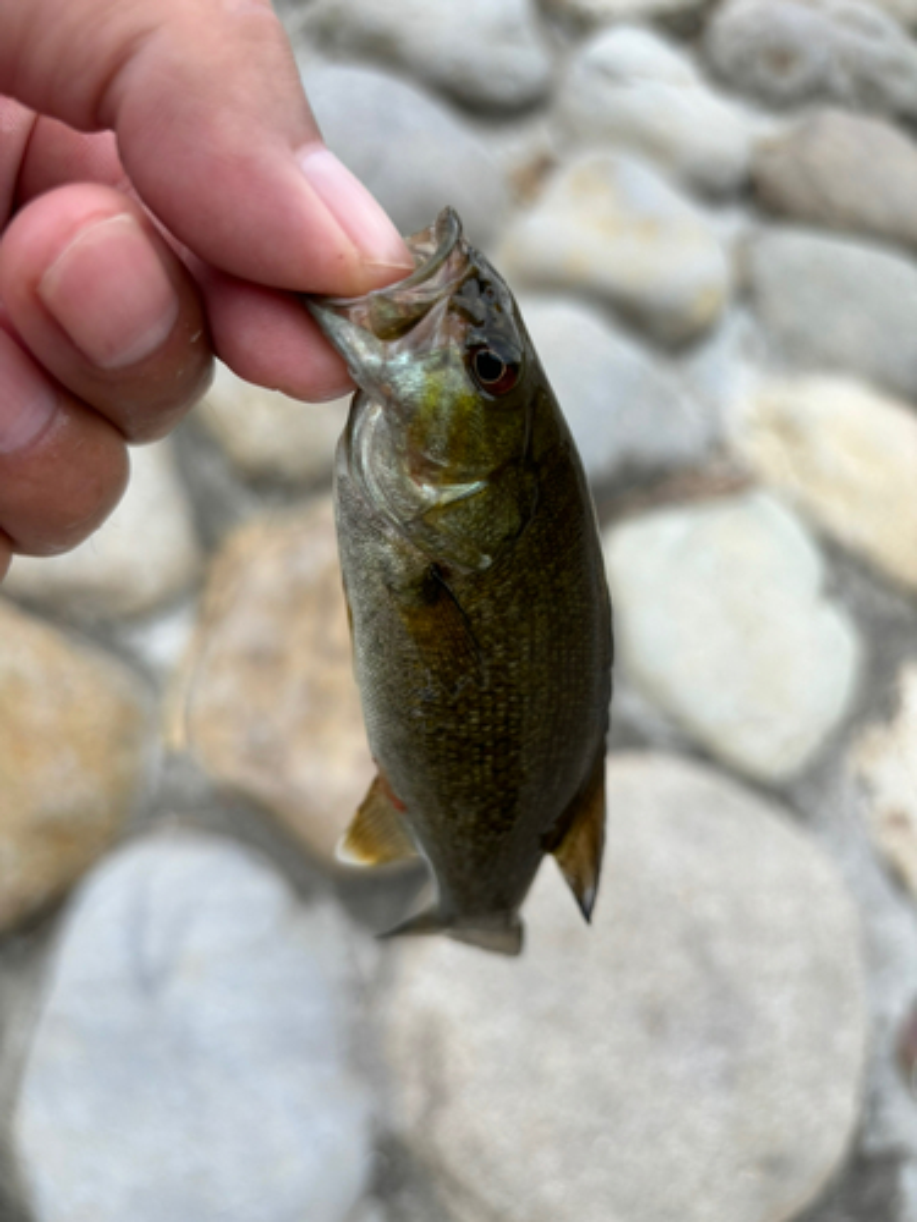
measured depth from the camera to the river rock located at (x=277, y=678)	486mm.
